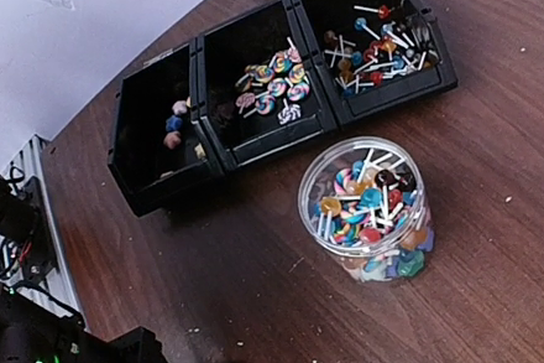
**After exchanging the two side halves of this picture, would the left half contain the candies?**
yes

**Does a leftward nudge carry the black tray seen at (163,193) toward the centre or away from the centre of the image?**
away from the centre

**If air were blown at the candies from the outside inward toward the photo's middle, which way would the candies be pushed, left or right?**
left

